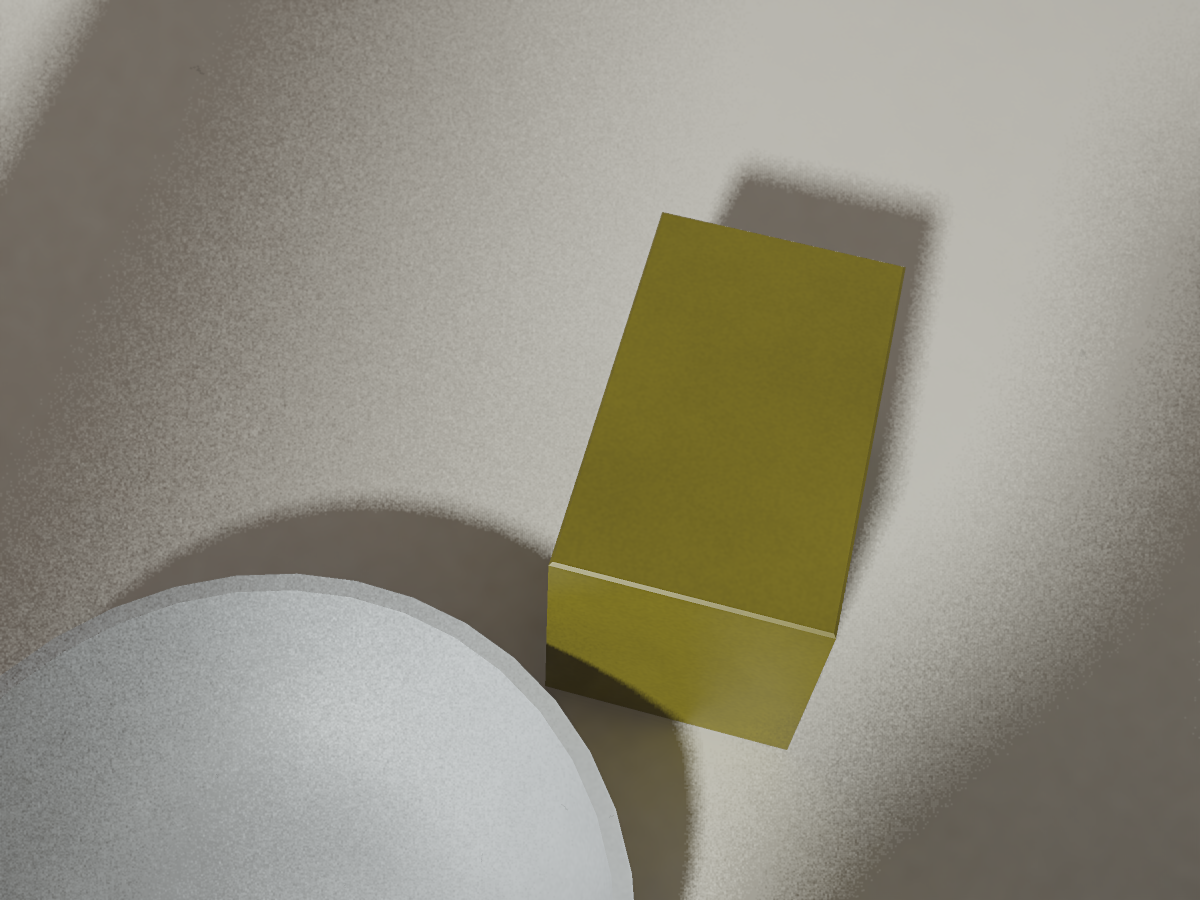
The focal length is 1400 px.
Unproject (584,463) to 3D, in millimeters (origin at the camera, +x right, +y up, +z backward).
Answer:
(-2, -2, -215)

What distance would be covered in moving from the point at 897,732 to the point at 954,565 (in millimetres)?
36

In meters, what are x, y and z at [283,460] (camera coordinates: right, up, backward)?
(-0.060, -0.002, -0.267)

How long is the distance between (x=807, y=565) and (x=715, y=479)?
20mm

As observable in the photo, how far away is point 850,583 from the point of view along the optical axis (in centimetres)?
25.8

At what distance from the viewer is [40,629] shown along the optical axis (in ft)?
0.807

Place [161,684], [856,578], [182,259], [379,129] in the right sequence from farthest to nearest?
[379,129], [182,259], [856,578], [161,684]

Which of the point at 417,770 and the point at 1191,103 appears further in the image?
the point at 1191,103

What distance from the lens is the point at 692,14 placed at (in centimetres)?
34.0

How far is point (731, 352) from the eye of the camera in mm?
228

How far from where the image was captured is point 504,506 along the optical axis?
264mm

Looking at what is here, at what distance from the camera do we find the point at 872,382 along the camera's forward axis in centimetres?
22.6

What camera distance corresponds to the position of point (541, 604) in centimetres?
25.3

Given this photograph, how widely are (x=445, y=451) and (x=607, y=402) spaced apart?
0.190 ft

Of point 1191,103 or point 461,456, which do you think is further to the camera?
point 1191,103

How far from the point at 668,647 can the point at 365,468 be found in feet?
0.258

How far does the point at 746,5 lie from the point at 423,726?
0.666 ft

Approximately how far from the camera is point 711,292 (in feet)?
0.769

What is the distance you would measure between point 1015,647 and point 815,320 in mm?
72

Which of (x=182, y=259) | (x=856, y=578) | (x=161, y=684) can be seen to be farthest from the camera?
(x=182, y=259)

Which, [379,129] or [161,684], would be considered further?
[379,129]

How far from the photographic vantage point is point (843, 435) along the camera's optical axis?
22.0 centimetres

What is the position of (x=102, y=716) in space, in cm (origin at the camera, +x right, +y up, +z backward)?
(-8.0, -4.3, -22.3)
